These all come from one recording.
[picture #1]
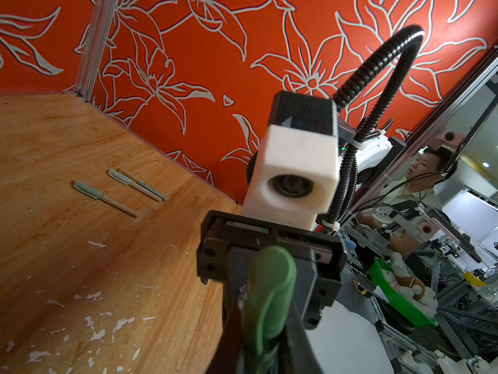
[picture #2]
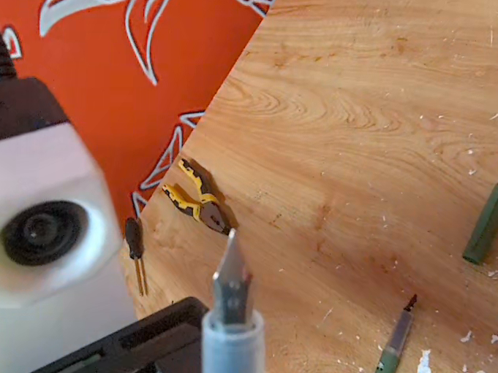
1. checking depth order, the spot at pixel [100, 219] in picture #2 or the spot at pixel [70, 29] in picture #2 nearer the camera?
the spot at pixel [100, 219] in picture #2
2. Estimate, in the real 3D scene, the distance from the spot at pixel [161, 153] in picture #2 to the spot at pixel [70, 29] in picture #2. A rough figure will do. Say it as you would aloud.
two hundred twelve millimetres
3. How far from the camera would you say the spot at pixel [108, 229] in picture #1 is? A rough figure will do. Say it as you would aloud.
four hundred thirty-three millimetres
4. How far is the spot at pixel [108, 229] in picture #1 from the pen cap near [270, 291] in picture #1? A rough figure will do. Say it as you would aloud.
four hundred sixty-six millimetres
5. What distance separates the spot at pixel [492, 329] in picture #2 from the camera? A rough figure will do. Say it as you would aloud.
three hundred sixteen millimetres
